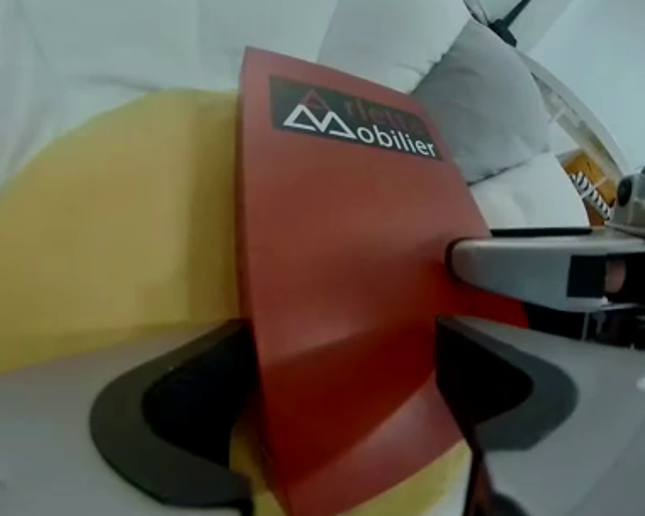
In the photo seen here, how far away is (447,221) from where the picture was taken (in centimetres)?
14.9

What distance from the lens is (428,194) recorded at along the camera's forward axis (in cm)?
15.2

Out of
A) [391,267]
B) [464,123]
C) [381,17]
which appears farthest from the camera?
[464,123]

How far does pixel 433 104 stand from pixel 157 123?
32.9 cm

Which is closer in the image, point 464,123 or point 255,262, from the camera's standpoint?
point 255,262

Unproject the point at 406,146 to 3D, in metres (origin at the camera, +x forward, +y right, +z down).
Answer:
(0.154, 0.056, -0.073)

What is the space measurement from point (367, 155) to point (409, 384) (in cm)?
10.1

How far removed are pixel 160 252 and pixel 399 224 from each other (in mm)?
118

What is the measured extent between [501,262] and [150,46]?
0.295m

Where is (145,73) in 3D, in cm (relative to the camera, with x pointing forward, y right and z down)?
(15.4, -15.2, -14.0)

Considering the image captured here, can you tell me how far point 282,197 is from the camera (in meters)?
0.098

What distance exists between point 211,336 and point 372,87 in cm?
15.3

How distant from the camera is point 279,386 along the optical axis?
3.06 inches

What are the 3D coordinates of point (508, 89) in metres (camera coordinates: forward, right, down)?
(0.263, 0.275, -0.236)

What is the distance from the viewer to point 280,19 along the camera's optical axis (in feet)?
0.664

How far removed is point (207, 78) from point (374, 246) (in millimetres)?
232

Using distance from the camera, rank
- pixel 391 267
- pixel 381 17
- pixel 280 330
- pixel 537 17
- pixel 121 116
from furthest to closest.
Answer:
1. pixel 537 17
2. pixel 381 17
3. pixel 121 116
4. pixel 391 267
5. pixel 280 330

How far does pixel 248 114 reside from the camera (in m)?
0.102

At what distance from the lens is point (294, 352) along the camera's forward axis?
8.3 cm

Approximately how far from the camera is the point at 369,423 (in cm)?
8.3

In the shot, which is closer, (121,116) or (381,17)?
(121,116)

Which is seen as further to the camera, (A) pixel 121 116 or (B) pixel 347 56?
(B) pixel 347 56

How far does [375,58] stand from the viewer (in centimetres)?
25.8
